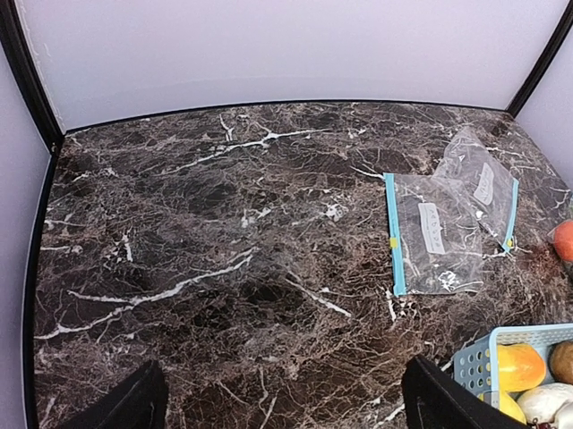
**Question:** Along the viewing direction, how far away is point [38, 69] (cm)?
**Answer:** 35.3 cm

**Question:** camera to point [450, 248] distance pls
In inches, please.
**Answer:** 14.6 in

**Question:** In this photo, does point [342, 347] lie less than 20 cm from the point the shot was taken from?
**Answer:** no

